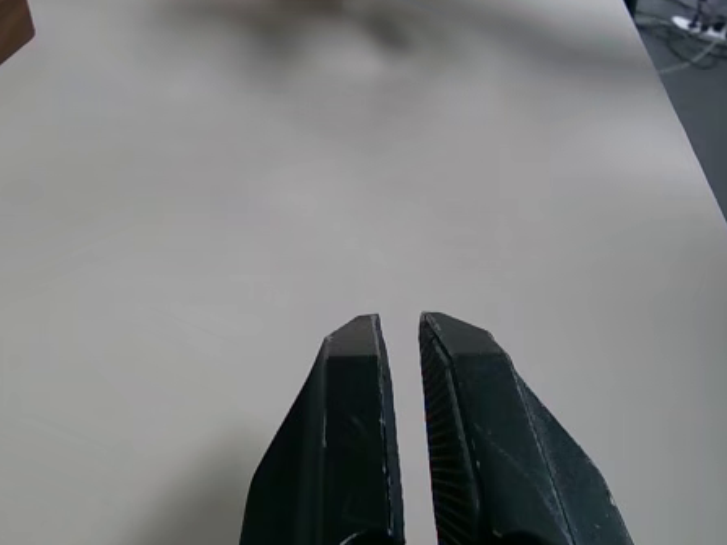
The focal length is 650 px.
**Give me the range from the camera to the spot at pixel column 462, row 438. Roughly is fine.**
About 7 cm

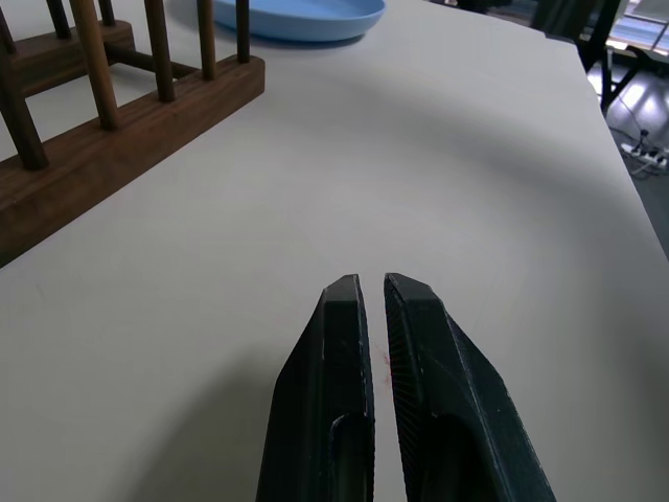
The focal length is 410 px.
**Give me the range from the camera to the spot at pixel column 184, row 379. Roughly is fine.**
About 12 cm

